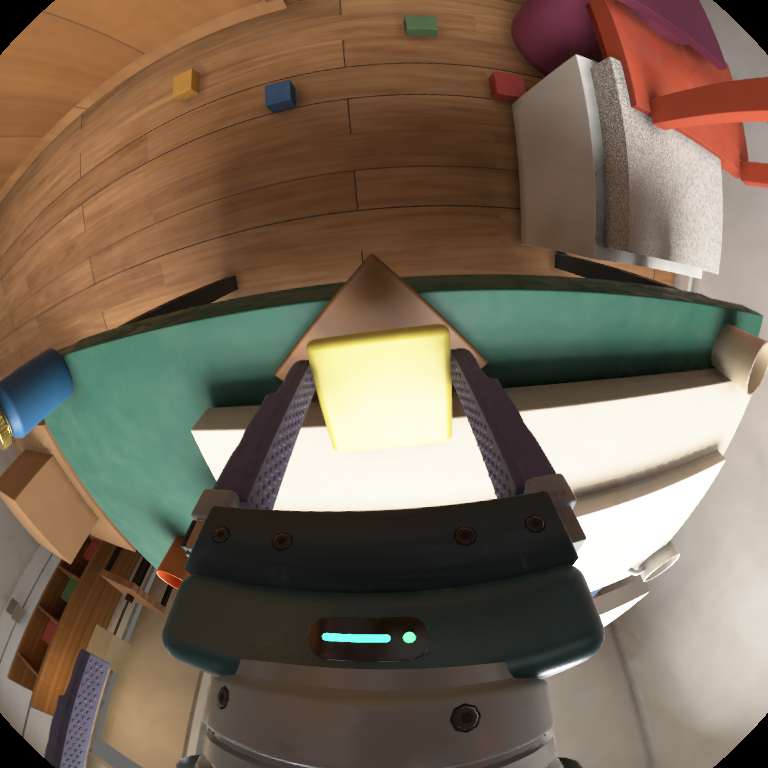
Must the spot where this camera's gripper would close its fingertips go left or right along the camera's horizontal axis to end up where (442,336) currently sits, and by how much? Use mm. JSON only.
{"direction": "right", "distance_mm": 31}

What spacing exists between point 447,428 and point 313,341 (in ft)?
0.30

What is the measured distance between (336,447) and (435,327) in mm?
94

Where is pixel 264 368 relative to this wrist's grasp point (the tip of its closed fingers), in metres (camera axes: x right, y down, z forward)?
(-0.095, -0.003, 0.065)

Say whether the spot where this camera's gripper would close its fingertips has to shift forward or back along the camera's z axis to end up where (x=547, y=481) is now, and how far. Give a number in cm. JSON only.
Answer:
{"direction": "back", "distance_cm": 9.6}

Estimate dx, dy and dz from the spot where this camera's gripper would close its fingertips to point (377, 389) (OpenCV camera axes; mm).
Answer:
(-2, 12, -3)

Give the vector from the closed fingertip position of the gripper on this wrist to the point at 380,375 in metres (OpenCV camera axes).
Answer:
(-0.001, 0.005, -0.008)

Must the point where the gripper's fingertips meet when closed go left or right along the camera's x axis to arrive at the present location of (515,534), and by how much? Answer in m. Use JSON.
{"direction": "right", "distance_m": 0.027}

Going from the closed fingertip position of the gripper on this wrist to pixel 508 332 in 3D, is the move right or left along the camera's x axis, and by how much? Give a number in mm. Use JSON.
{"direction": "right", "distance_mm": 97}

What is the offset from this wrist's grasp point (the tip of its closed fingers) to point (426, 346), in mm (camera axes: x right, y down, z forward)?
(23, -10, -16)

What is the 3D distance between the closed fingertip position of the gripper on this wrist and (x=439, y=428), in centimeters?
5.0

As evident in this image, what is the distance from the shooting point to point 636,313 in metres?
0.21

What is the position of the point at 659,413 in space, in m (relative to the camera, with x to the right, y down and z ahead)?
(0.270, 0.029, 0.211)

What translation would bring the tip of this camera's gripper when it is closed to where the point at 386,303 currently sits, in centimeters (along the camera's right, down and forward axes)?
(0.3, -4.6, 3.6)

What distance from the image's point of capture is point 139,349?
222 millimetres

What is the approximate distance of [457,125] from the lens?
677 millimetres

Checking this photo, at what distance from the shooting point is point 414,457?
8.86 inches

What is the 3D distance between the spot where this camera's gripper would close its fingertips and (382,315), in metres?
0.06

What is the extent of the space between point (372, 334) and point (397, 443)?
7.0 cm

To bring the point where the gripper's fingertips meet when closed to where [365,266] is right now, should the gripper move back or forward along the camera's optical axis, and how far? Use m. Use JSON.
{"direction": "forward", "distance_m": 0.023}
